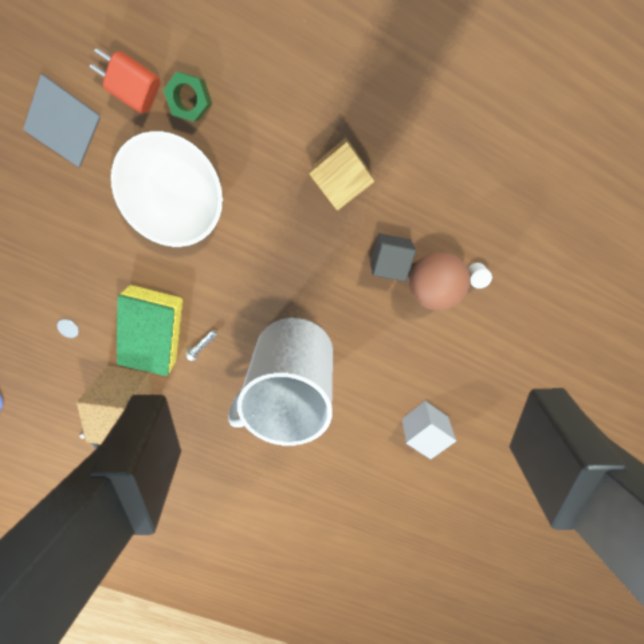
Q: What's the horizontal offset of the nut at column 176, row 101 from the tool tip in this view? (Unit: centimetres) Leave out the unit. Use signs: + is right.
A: -12.2
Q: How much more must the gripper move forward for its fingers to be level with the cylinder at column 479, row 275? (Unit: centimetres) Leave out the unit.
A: 26.2
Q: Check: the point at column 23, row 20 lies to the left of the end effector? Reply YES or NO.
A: YES
